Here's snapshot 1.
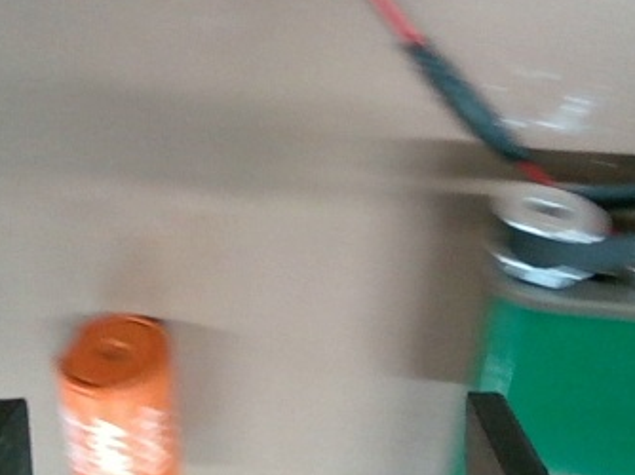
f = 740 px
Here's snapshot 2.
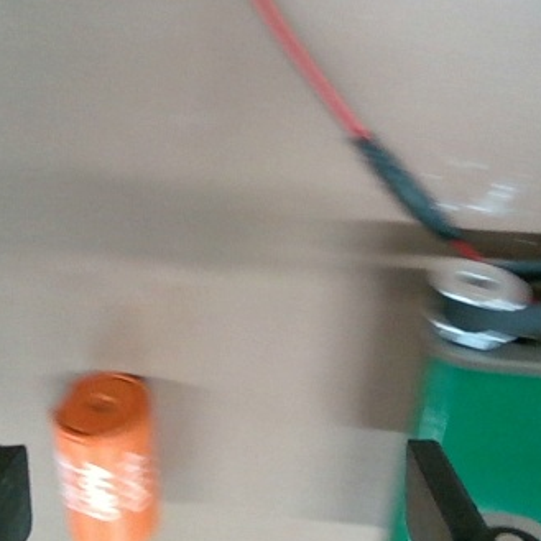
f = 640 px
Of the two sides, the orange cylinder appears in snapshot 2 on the left.
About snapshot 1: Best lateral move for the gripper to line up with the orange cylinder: left.
